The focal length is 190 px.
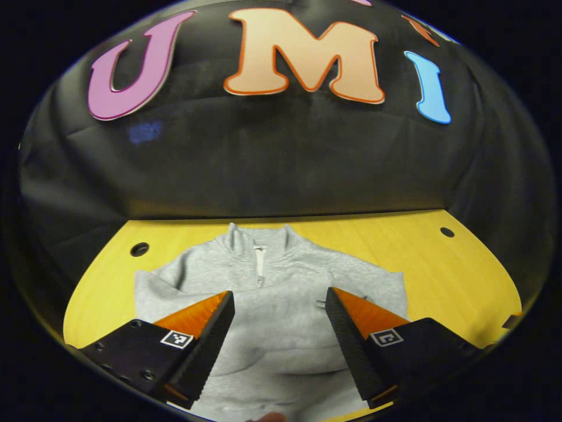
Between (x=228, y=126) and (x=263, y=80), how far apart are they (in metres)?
0.131

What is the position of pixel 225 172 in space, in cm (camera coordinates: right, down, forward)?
(-12.4, -10.0, 40.0)

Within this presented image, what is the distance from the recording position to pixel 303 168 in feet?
1.298

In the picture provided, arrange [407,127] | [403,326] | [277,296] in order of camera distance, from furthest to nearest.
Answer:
[407,127], [277,296], [403,326]

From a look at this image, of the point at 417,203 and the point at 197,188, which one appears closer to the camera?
the point at 197,188

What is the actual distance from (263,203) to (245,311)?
0.950 ft

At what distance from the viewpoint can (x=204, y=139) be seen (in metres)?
0.348

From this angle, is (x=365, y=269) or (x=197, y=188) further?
(x=197, y=188)

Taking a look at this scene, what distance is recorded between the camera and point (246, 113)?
32.6 cm

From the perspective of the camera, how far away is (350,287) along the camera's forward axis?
26.8 cm

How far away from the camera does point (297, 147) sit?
1.221ft

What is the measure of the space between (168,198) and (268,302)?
0.374 m

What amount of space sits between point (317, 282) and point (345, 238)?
182 mm

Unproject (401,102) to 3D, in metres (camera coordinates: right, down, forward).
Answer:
(0.299, -0.307, 0.318)

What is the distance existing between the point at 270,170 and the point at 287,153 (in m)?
0.058

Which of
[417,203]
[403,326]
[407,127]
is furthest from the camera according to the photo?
[417,203]

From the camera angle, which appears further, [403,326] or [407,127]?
[407,127]

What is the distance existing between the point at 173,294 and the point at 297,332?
0.196 m

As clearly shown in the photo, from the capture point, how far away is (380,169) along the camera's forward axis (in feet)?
1.327

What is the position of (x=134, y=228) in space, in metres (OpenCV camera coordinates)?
(-0.415, 0.054, 0.412)

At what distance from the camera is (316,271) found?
1.022 feet

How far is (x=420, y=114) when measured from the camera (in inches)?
13.00

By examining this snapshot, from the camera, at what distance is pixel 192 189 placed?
16.31 inches
